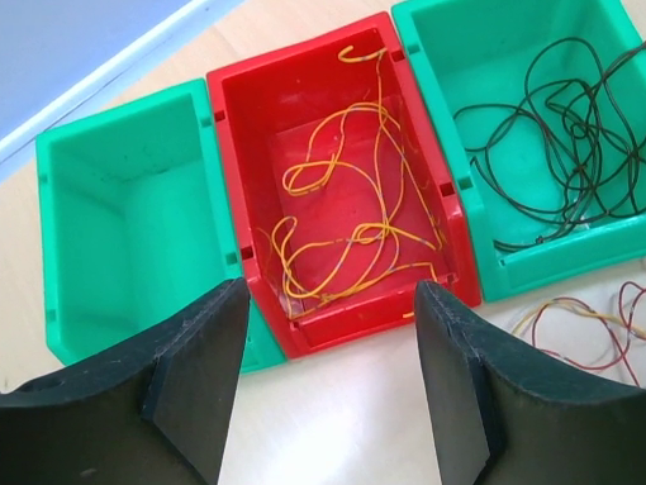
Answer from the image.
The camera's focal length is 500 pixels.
[INFO] point (285, 61) range from camera: 300mm
[INFO] distance camera to point (180, 3): 437mm
[INFO] greater camera distance (point (635, 139), point (155, 228)): point (155, 228)
[INFO] point (332, 101) z distance from camera: 343mm
[INFO] point (240, 50) distance to camera: 412mm
[INFO] point (267, 257) → point (285, 61) length: 120mm
[INFO] camera range to point (267, 257): 283mm
